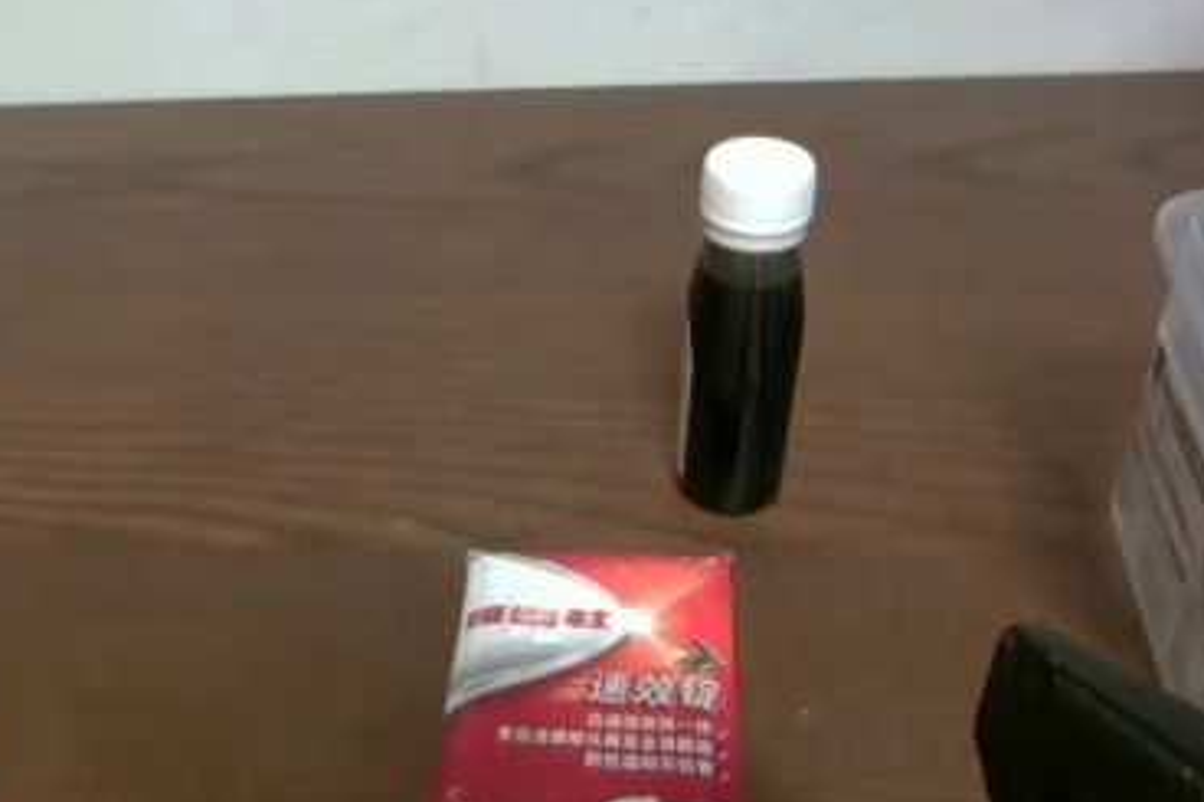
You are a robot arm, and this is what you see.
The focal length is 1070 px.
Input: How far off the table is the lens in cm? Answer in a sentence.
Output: The camera is 24.7 cm above the table.
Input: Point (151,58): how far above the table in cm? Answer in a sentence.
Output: Point (151,58) is 3.0 cm above the table.
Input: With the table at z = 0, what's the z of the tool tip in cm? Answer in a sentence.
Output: The fingertips are 16.5 cm off the table.
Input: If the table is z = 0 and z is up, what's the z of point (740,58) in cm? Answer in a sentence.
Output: Relative to the table, the height of point (740,58) is 1.7 cm.
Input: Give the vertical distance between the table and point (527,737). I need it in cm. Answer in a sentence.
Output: Relative to the table, the height of point (527,737) is 3.7 cm.
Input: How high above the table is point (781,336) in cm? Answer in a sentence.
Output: Relative to the table, the height of point (781,336) is 6.5 cm.
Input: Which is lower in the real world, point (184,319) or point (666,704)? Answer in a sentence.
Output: The one that's lower is point (184,319).
